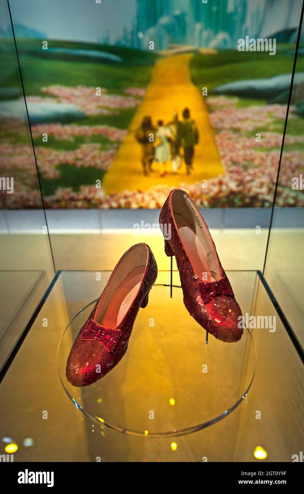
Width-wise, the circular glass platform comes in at 11.5 in.
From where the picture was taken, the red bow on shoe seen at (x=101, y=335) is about 24.0 in away.
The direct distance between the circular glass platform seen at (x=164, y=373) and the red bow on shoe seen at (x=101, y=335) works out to 4.8 in.
